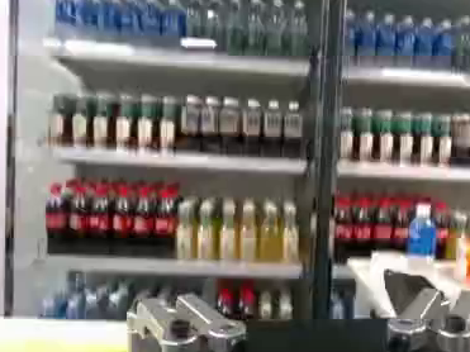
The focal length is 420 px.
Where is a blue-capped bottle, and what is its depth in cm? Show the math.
Pixel: (406, 31)
Opposite edges: (406, 17), (406, 66)
Size in pixels = 66 - 17 = 49 px
Real size ≈ 16.1 cm
Distance from the camera = focal length × real size / size in pixels = 420 × 16.1 / 49 = 138.0 cm
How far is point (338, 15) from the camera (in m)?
1.273
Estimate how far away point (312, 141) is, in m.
1.315
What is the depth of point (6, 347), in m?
0.489
